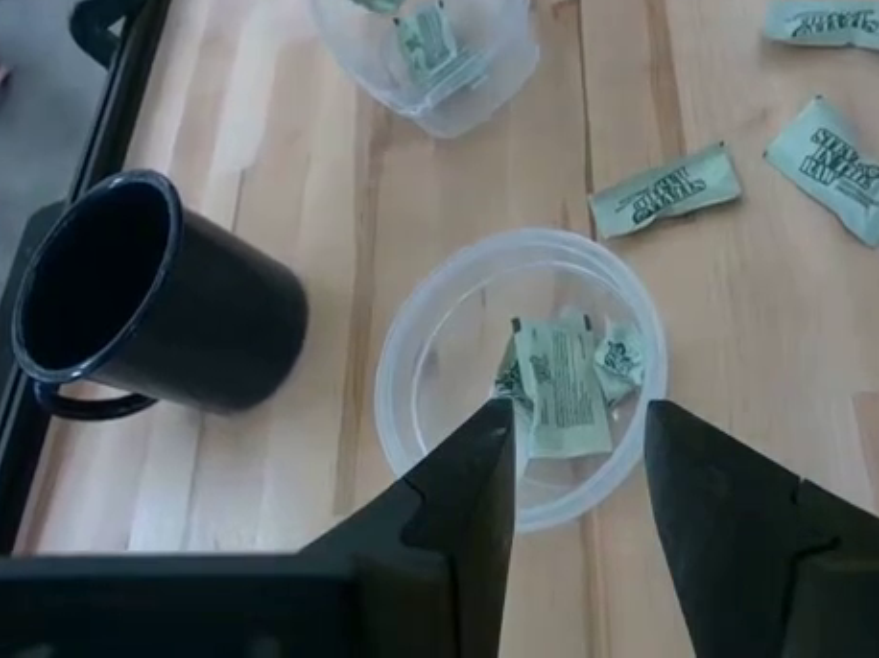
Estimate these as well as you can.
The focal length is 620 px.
[request] Sliding the black cup straight sideways in the image until it meets the stray packet @ x=872, y=194, which direction would it travel: right or left?
[reply] right
[request] Were the black cup swapped with the green-and-white Stevia packet @ x=808, y=22, would the black cup move toward the right side of the frame?
[reply] yes
[request] Does the stray packet @ x=872, y=194 come before or after the image centre in a left-to-right scan?
[reply] after
